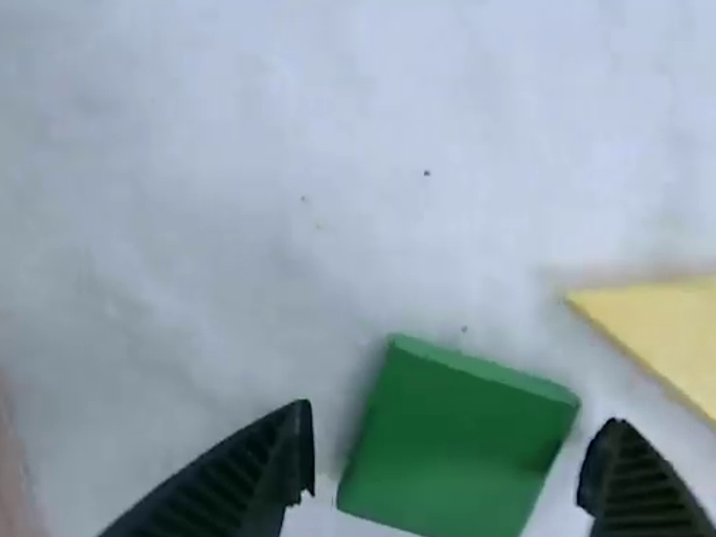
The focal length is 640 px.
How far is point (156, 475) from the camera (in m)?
0.131
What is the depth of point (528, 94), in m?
0.108
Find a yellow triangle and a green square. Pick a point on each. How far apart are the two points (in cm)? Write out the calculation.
Yellow triangle: pixel (709, 335), depth ≈ 11.4 cm
Green square: pixel (464, 431), depth ≈ 11.7 cm
Gap in the image plane ≈ 4.7 cm
Depth gap = 11.7 - 11.4 = 0.3 cm
Straight-line distance = sqrt(gap in the image plane^2 + depth gap^2) = sqrt(4.7^2 + 0.3^2) = 4.7 cm
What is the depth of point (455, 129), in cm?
11.0
